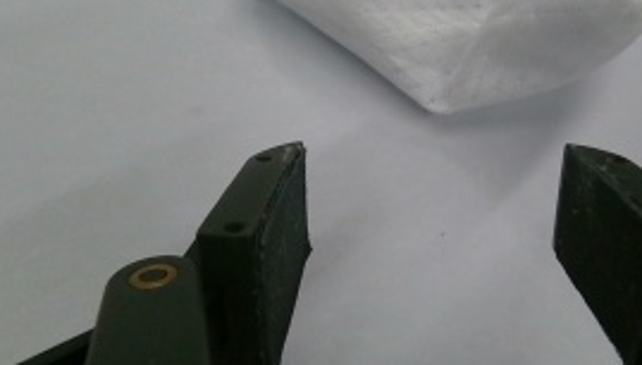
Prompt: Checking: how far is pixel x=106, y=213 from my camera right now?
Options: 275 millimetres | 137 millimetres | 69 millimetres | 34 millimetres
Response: 137 millimetres

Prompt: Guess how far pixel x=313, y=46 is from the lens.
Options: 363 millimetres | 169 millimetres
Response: 169 millimetres

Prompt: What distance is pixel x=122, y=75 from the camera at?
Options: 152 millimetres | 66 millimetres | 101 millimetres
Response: 152 millimetres

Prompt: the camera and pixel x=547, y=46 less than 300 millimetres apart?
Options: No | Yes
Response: Yes

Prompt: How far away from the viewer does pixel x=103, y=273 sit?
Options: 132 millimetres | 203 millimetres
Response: 132 millimetres

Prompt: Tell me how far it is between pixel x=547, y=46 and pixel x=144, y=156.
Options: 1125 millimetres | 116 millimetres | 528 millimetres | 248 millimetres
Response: 116 millimetres

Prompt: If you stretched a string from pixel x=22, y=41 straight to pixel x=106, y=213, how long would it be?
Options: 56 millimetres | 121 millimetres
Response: 56 millimetres

